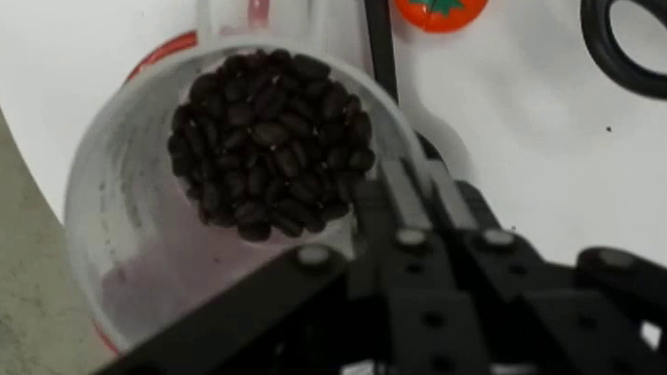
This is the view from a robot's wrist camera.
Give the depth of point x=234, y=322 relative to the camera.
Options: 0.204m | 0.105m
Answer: 0.105m
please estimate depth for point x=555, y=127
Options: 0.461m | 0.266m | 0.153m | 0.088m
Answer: 0.461m
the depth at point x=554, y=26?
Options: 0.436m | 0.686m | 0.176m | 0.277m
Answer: 0.436m
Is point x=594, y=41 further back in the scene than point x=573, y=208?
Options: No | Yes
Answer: No
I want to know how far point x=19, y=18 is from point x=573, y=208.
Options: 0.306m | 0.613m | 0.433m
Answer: 0.433m
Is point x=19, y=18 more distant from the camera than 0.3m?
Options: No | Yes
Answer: Yes
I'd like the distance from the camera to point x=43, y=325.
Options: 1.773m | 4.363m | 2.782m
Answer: 1.773m
